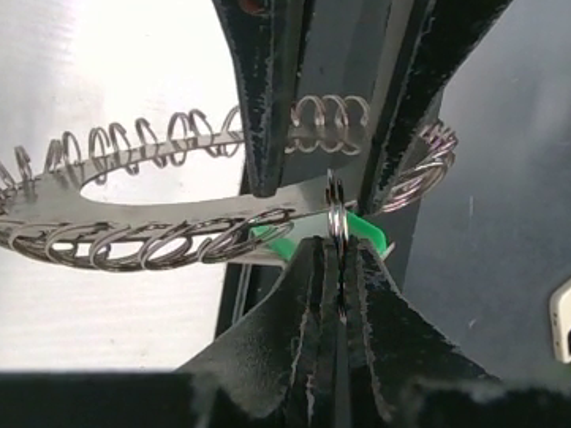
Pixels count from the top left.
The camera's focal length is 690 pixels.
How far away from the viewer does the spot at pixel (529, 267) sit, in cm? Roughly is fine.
I'd estimate 60 cm.
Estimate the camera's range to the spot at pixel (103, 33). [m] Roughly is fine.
The spot at pixel (103, 33) sits about 0.34 m away.
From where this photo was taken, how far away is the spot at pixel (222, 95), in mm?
The camera is 388 mm from the spot at pixel (222, 95).
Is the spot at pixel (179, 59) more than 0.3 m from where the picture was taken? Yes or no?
yes
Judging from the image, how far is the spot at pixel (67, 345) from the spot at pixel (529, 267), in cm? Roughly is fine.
Close to 40 cm.
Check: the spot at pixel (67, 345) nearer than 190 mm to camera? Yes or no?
no
